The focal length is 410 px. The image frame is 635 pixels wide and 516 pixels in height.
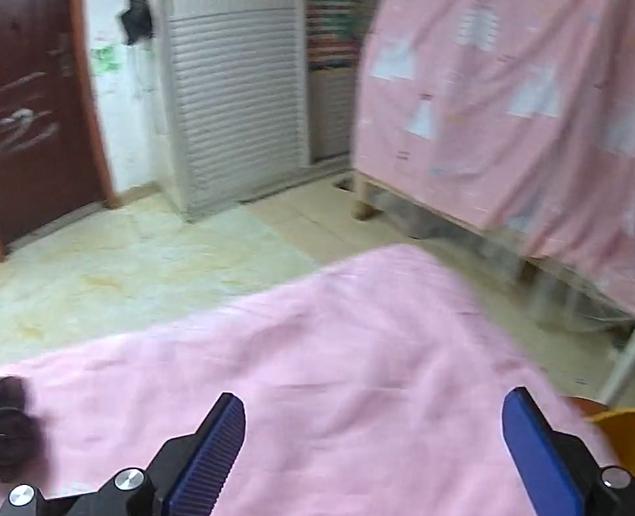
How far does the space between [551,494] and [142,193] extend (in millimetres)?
2681

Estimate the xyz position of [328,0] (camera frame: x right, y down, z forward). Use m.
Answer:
(0.013, -1.440, 1.941)

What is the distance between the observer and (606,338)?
119.5 cm

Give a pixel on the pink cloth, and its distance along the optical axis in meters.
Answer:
[342,439], 0.222 meters

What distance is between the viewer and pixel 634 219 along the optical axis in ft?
3.222

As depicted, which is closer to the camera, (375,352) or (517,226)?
(375,352)

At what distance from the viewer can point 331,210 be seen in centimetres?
209.3

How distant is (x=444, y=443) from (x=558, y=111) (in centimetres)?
123.2

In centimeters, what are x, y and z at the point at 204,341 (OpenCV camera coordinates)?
(-8.6, 6.1, 29.2)

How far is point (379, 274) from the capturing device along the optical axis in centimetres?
34.4

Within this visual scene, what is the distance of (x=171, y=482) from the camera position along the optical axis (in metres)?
0.073

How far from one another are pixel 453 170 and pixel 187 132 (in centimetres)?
124.4

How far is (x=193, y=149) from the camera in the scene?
75.41 inches

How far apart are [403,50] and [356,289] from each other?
144.6cm

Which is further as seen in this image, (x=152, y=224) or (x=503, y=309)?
(x=152, y=224)

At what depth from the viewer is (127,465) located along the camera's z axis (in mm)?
209

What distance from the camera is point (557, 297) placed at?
1.192 metres

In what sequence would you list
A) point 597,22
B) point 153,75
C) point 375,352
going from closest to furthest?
point 375,352, point 597,22, point 153,75
